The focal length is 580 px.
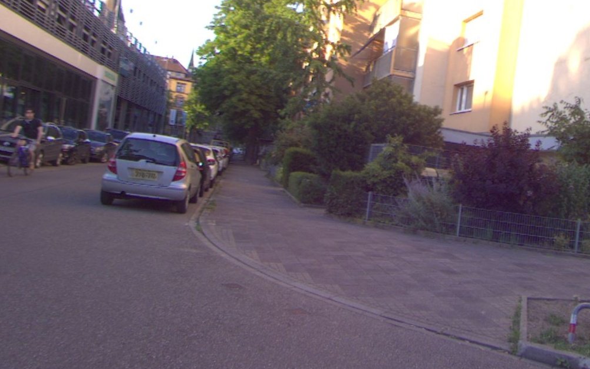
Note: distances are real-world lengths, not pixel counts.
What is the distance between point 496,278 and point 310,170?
13570 millimetres

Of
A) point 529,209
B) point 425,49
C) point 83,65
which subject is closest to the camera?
point 529,209

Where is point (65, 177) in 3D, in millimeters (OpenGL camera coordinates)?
(-6946, 238, -19335)

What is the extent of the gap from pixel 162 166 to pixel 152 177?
11.1 inches

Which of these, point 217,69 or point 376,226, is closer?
point 376,226

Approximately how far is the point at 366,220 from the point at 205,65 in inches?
1522

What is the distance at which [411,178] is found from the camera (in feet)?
46.6

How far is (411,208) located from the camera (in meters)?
13.2

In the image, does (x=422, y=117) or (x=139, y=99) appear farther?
(x=139, y=99)

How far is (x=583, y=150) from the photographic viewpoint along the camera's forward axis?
45.6 feet

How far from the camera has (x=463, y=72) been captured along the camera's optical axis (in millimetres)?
24087

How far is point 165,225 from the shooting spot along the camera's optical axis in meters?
11.4

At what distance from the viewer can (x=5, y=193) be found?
1321 centimetres

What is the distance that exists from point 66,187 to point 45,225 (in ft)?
20.9

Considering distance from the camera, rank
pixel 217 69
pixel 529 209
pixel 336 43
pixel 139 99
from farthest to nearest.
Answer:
pixel 139 99 → pixel 217 69 → pixel 336 43 → pixel 529 209

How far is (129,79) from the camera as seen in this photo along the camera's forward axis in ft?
183

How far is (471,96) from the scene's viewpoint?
26.4 m

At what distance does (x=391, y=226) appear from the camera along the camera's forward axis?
1354 centimetres

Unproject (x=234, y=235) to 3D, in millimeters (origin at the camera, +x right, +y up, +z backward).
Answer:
(-1053, -895, -10978)

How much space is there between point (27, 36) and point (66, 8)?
364 inches

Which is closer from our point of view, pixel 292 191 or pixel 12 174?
pixel 12 174

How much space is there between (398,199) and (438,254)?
4.02 metres

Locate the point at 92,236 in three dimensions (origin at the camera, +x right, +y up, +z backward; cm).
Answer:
(-292, -73, -921)
